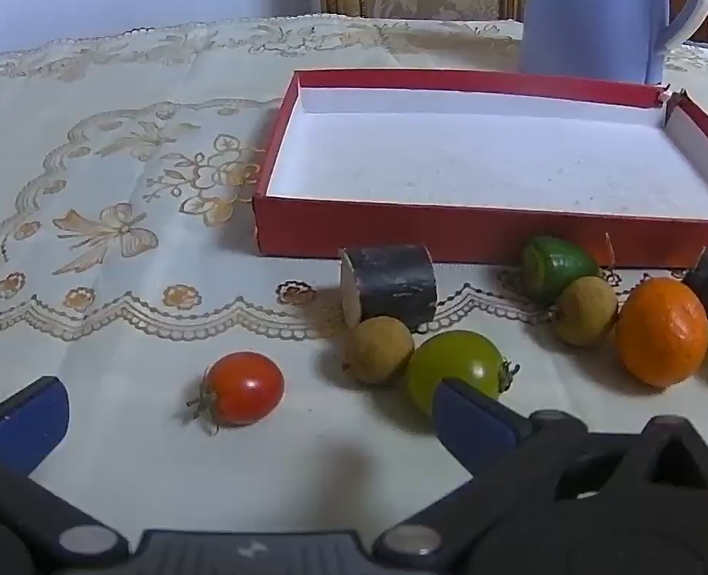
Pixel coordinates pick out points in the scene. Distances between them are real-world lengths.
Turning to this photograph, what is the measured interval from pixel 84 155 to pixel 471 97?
29.2cm

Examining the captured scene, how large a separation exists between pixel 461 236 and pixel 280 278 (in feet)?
0.286

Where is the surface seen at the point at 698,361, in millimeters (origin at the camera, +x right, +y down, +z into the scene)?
(142, 32, 192)

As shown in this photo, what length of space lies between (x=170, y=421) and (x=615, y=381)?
0.580 ft

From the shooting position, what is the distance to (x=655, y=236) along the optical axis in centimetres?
25.1

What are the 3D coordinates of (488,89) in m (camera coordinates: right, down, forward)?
(0.106, -0.146, 0.391)

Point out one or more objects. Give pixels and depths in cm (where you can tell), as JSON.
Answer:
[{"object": "longan", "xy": [377, 348], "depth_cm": 19.8}, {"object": "green tomato", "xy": [460, 367]}, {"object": "red tomato", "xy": [244, 387], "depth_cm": 18.6}, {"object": "empty red box", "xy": [520, 231], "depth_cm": 25.2}, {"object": "orange", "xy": [663, 330], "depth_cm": 19.0}]

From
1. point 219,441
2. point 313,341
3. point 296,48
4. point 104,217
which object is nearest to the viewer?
point 219,441

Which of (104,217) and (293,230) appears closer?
(293,230)

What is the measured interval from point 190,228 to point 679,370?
0.249 m

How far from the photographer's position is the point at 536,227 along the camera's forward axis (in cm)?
24.9

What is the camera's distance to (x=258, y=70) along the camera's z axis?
1.609 ft

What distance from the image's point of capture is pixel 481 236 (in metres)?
0.255

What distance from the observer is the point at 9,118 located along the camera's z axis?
0.432 meters

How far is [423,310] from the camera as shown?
0.219 meters

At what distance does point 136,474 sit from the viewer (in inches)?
6.78

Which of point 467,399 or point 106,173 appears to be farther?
point 106,173

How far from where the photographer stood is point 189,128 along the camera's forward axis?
38.9cm
